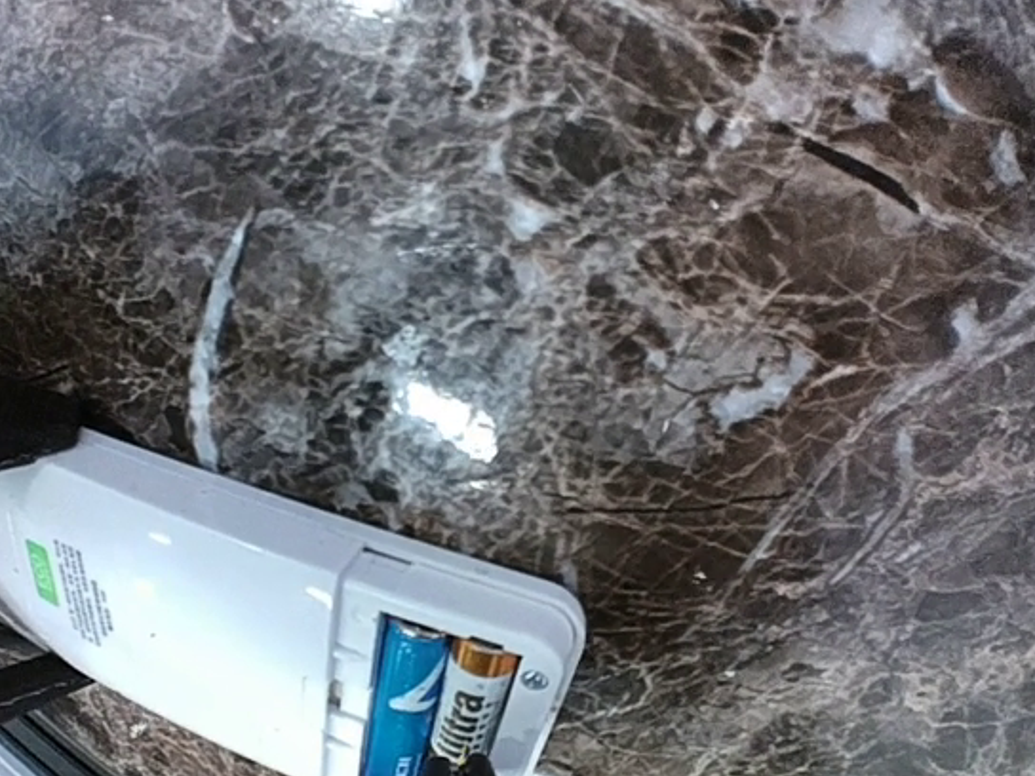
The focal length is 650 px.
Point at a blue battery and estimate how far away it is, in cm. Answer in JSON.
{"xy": [410, 672], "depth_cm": 9.5}
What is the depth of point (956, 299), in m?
0.07
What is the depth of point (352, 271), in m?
0.09
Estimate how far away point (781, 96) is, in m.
0.06
